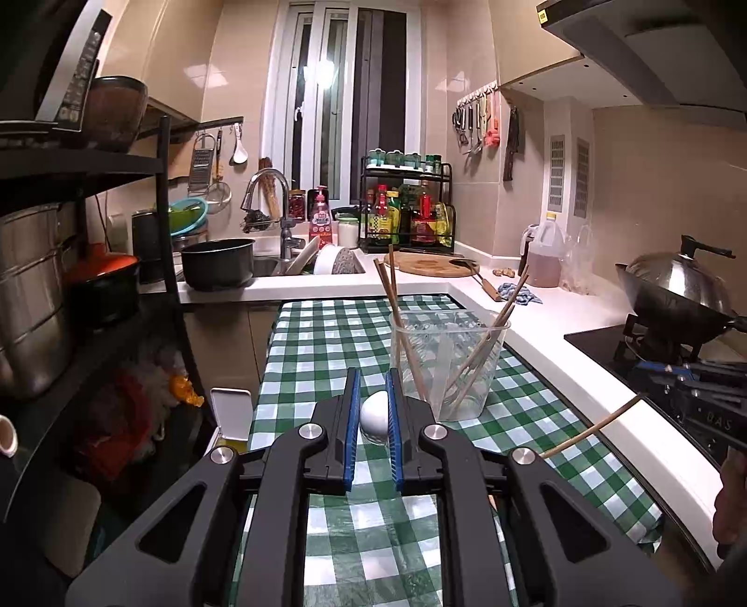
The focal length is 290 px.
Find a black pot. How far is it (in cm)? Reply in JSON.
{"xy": [216, 264], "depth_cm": 64.3}
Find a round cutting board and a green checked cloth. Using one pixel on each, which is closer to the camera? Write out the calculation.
Round cutting board: at (421, 264), depth ≈ 96.8 cm
Green checked cloth: at (372, 542), depth ≈ 20.9 cm
Comparison: 20.9 < 96.8
Answer: green checked cloth
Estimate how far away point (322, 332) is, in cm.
62.9
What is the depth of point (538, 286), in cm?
85.1
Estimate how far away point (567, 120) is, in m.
0.696
